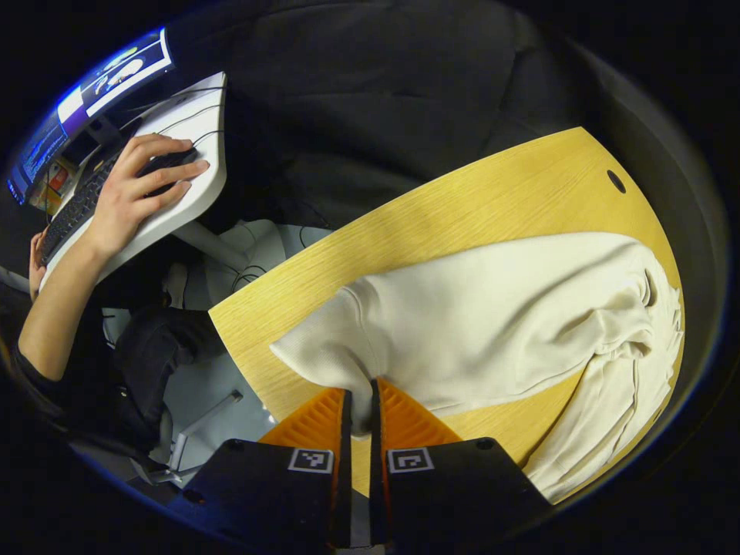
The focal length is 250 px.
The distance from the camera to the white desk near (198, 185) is 18.0cm.
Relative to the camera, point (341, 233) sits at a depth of 18.5cm.
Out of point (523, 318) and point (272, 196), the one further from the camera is point (272, 196).
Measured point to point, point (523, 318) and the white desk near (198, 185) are 31.2cm apart.
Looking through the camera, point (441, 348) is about 15.7cm away.
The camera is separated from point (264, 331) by 16.3cm.
